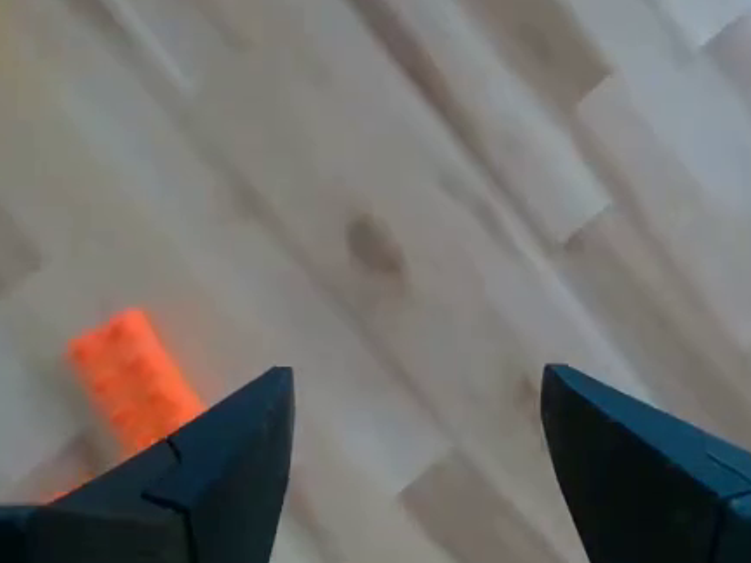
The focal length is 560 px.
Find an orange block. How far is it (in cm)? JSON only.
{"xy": [131, 381], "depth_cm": 23.6}
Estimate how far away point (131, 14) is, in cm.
25.4
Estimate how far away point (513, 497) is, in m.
0.277
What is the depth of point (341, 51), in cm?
26.4
